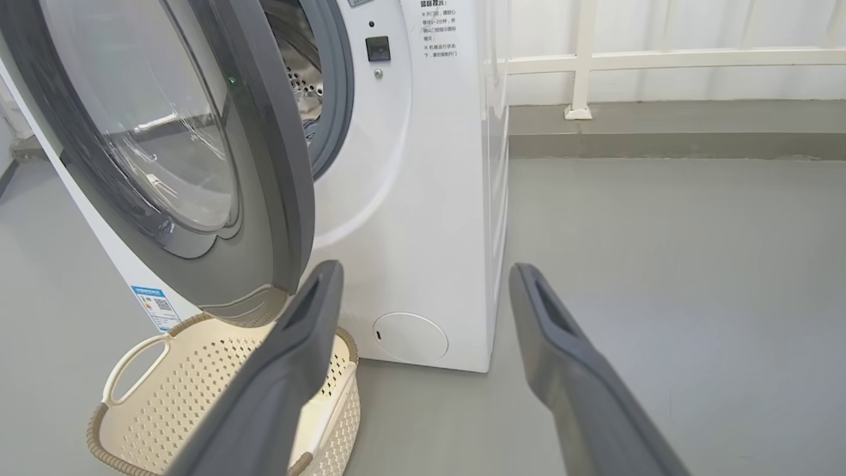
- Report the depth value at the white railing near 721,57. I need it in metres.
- 1.013 metres
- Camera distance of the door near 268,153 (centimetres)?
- 24.1 centimetres
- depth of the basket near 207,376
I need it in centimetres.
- 59.2 centimetres
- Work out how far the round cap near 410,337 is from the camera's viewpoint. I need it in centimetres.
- 55.7 centimetres
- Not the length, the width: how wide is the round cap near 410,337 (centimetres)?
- 10.0 centimetres
